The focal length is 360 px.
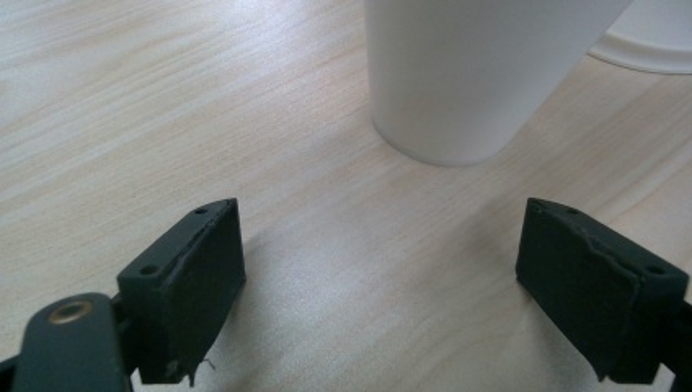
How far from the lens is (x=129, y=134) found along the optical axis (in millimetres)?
133

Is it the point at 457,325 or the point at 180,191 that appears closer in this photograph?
the point at 457,325

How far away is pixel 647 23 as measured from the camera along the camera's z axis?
5.77 inches

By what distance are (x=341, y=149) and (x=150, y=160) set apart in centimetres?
6.9

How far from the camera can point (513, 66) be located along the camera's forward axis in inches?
3.20

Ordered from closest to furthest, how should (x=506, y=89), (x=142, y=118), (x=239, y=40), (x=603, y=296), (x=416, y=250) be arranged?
(x=603, y=296) < (x=506, y=89) < (x=416, y=250) < (x=142, y=118) < (x=239, y=40)

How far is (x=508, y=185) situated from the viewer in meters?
0.123

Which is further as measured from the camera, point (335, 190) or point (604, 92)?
point (604, 92)

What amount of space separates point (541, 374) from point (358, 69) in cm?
12.5

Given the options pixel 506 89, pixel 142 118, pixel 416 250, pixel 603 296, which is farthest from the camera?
pixel 142 118

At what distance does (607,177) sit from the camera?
125mm

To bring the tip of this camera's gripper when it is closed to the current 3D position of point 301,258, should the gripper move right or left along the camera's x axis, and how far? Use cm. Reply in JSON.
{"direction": "left", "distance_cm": 2.4}

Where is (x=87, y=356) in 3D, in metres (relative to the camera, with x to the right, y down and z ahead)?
(-0.037, 0.023, 0.050)

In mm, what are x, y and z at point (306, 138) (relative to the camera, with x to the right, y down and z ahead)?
(-15, -22, 133)

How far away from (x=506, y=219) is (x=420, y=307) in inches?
1.66

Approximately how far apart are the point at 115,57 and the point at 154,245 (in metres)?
0.126

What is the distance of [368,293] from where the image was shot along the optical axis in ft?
0.347

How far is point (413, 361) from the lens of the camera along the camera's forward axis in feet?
0.318

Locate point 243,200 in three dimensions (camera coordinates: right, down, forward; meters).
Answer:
(-0.035, 0.001, 0.120)

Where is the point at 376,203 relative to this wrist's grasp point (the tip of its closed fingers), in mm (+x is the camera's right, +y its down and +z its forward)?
(1, -5, 7)

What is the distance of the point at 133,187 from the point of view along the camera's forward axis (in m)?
0.123

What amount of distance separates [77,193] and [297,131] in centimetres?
7.9

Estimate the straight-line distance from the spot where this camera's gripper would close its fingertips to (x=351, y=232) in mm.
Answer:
9

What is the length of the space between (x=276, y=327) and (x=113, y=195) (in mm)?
74

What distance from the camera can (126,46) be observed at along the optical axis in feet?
0.513

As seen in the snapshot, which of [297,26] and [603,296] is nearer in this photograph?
[603,296]

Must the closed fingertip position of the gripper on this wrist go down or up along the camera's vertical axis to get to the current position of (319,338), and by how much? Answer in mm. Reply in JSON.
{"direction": "down", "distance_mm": 33}
